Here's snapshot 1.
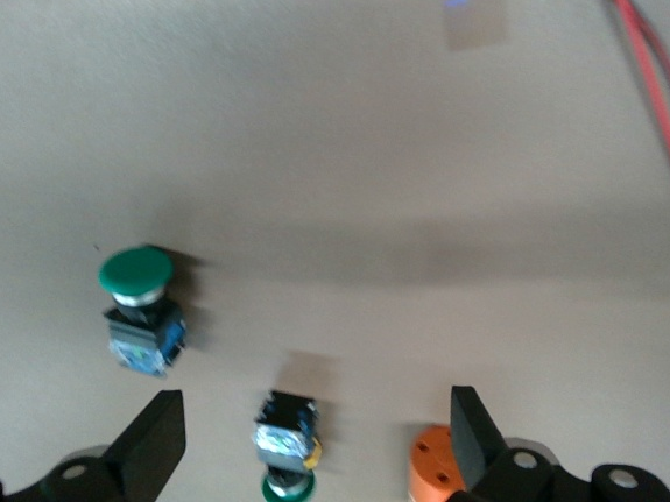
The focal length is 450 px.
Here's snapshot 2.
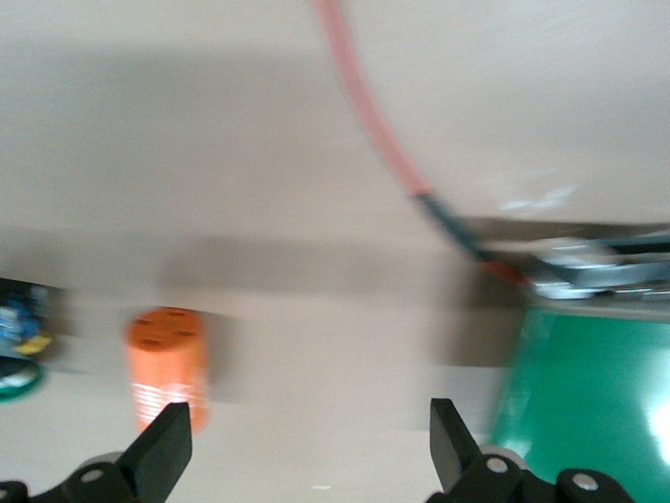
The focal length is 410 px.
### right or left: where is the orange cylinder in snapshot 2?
left

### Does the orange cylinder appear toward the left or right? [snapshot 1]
right

